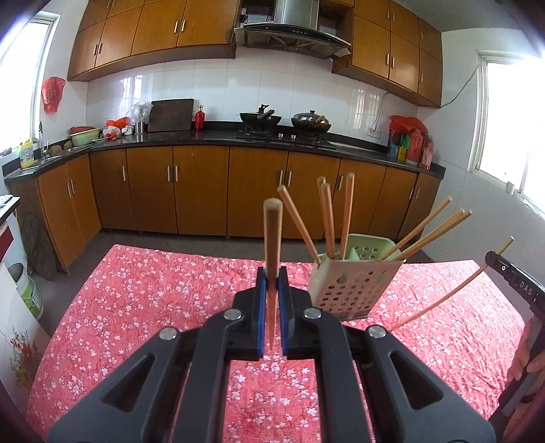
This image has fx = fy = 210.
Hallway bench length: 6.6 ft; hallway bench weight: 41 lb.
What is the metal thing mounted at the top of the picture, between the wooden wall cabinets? A range hood
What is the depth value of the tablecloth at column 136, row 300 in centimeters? Maybe 30 cm.
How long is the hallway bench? The hallway bench is 6.6 ft long.
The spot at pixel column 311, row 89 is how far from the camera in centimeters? Somewhere near 159 cm.
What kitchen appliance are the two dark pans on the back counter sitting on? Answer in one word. Stove
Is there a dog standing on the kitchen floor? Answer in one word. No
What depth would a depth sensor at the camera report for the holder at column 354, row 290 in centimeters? It's roughly 29 cm from the lens.
